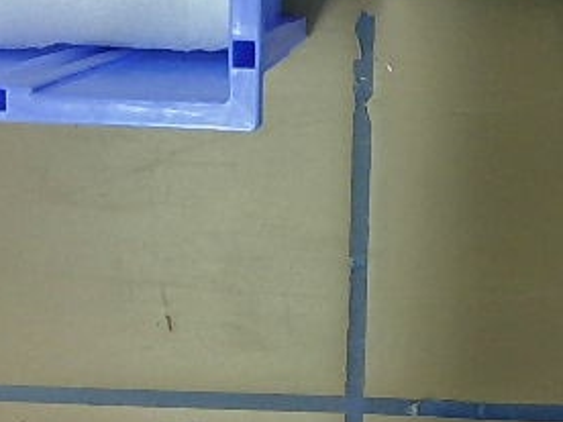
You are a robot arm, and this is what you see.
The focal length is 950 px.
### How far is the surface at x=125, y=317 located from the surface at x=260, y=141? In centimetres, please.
about 12.4 centimetres

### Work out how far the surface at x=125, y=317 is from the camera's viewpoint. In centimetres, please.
about 54.3 centimetres

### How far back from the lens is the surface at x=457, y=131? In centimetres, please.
about 49.0 centimetres

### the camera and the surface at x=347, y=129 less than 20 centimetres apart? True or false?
false

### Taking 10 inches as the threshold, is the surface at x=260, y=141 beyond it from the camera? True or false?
true

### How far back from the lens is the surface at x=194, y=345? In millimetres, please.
about 542 millimetres

